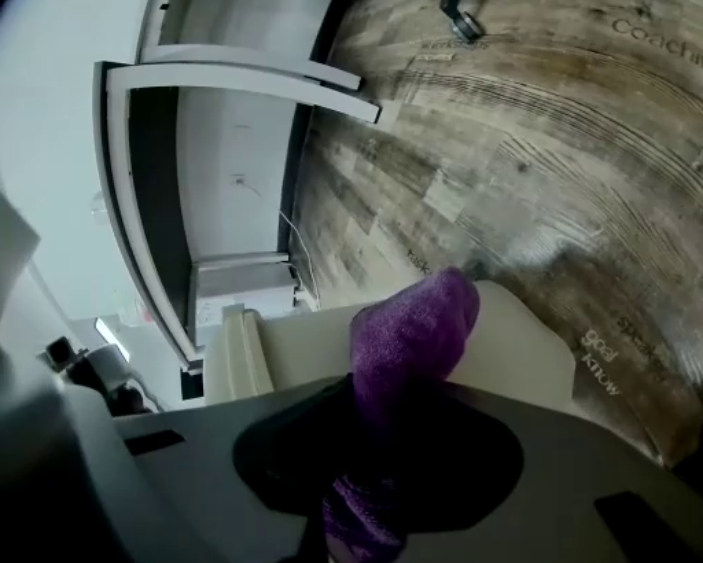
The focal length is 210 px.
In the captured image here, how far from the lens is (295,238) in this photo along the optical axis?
1.422m

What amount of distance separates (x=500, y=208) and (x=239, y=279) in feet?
5.096

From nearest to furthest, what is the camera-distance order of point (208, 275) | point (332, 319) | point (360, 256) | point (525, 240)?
1. point (332, 319)
2. point (525, 240)
3. point (360, 256)
4. point (208, 275)

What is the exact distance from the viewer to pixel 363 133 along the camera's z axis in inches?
23.83

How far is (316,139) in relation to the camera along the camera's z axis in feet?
3.176

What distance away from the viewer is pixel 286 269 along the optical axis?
161.7 cm

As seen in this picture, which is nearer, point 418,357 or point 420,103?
point 418,357

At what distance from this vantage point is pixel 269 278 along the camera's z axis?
4.964ft

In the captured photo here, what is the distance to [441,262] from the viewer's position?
41.3cm

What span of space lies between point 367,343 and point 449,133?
0.454 metres

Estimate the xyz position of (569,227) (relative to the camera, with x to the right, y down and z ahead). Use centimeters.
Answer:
(30.3, -7.6, 19.3)

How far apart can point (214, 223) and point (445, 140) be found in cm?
143.5

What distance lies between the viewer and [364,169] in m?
0.624

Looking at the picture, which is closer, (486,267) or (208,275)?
(486,267)

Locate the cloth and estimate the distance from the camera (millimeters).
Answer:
[412,334], 98 millimeters

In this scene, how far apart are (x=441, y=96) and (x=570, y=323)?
1.673ft

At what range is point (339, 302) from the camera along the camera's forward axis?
89.4 centimetres

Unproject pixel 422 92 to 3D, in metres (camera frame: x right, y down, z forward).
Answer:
(0.157, -0.459, 0.374)
